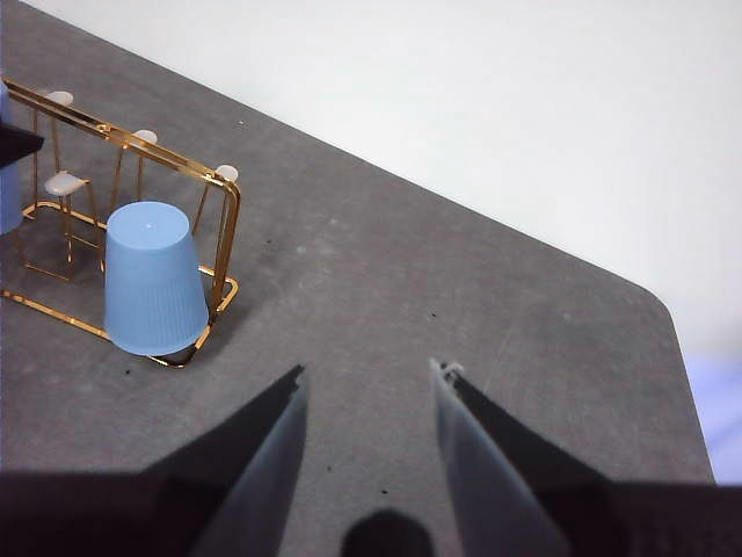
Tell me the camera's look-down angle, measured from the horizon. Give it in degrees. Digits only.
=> 41
